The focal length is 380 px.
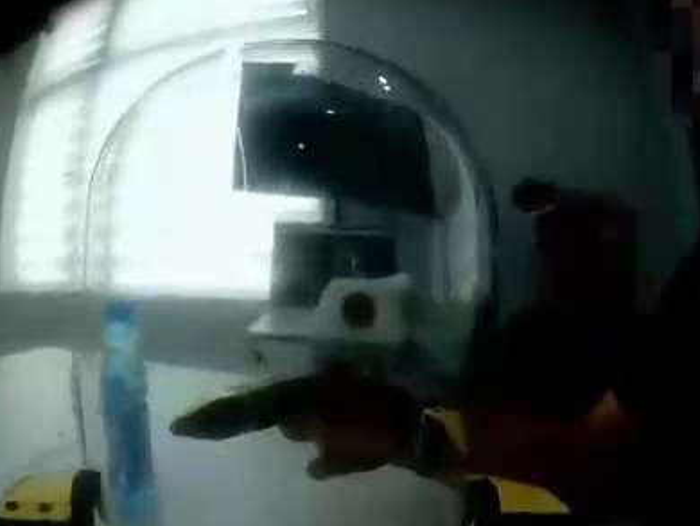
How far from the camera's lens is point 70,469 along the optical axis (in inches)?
12.02

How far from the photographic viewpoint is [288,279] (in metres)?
1.055

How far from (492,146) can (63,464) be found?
147.6 centimetres

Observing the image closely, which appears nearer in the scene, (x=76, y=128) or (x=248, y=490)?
(x=248, y=490)

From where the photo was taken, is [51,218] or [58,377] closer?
[58,377]

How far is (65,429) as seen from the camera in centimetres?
40.2

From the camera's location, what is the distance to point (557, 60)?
4.162ft

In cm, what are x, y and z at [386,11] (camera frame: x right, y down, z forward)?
(21.0, -109.9, 139.5)

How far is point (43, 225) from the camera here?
58.92 inches

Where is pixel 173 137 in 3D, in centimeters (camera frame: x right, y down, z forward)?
(-73.2, -56.7, 145.4)

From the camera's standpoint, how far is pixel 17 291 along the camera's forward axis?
57.19 inches

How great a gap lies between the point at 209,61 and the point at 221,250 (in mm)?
907

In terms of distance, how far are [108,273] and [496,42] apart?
193.9 cm

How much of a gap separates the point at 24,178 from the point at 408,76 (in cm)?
207.4

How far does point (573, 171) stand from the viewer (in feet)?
4.048

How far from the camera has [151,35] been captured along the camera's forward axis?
1.556 meters

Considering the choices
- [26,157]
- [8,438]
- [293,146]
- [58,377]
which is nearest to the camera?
[8,438]
